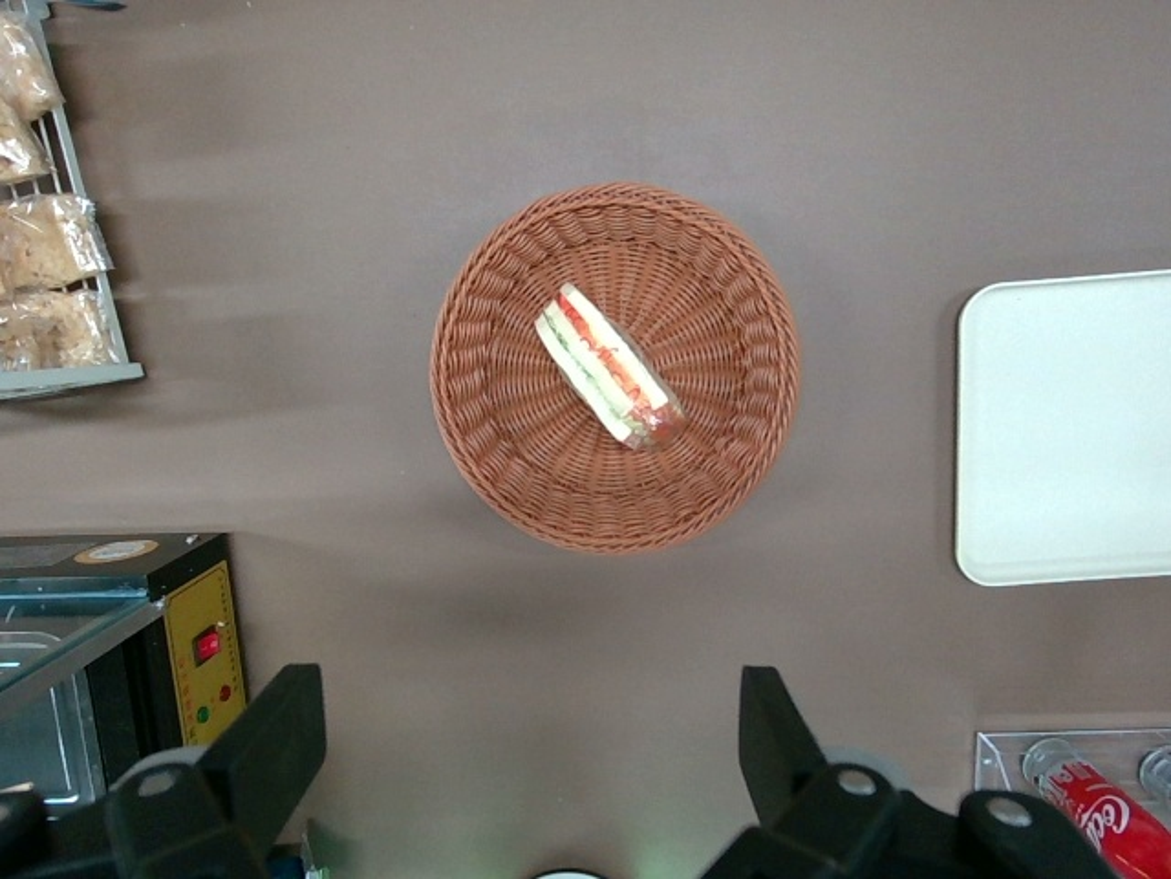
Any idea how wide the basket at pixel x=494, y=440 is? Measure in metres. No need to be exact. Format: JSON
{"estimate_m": 0.29}
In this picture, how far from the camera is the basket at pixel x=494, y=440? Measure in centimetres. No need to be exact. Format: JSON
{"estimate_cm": 61}
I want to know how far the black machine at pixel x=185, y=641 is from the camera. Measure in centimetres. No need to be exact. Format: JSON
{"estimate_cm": 59}
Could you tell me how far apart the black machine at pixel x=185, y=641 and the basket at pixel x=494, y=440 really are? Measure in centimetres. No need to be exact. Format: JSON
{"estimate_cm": 31}
